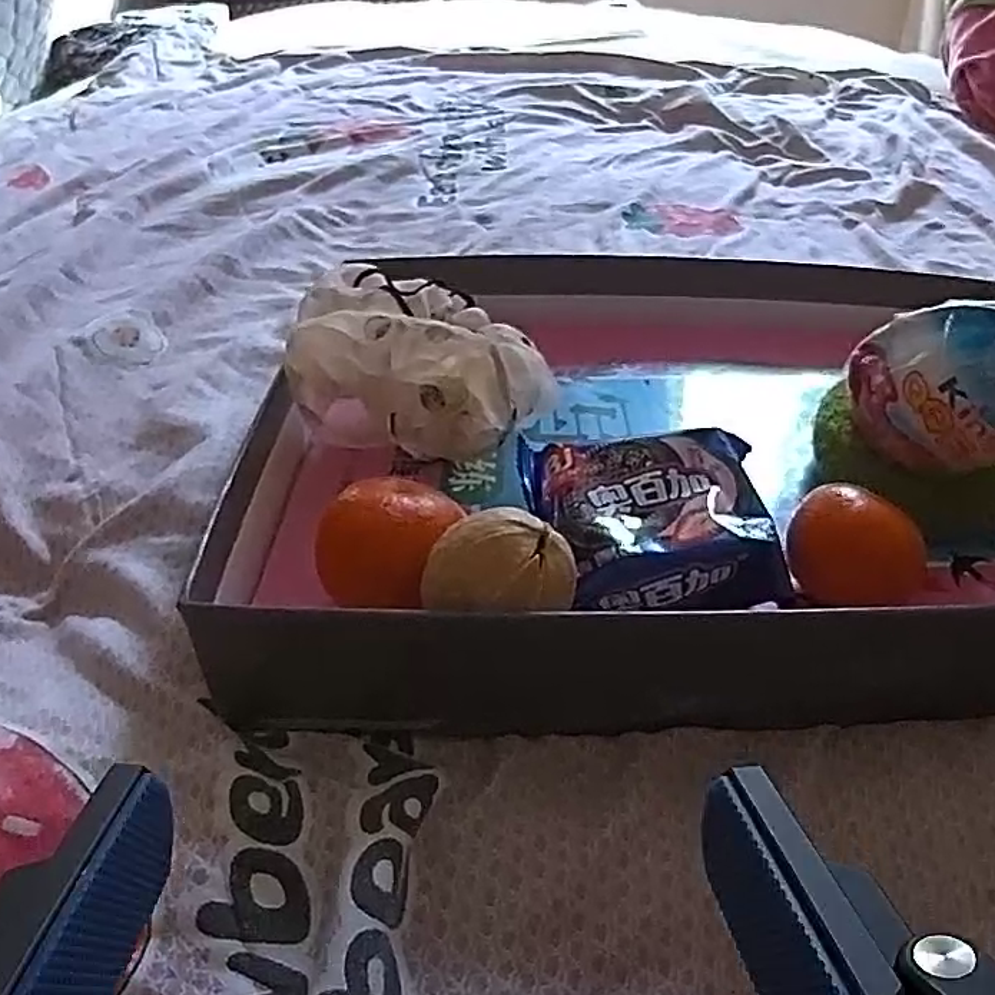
Q1. If the dark snack packet seen at x=654, y=517 were knocked directly away from the wrapped toy egg seen at x=962, y=388, would it slide toward the right or left edge of the picture?
A1. left

Q2. If the robot kept only the left half of the image, would the part of the dark shallow box seen at x=690, y=667 still be visible?
A2. no

Q3. Would pushing the walnut to the right, as seen from the camera, move it toward the wrapped toy egg seen at x=962, y=388?
A3. yes

Q4. If the camera photo were rotated 360 degrees, which side of the walnut would the dark snack packet seen at x=654, y=517 appear on: right or left?
A4. right

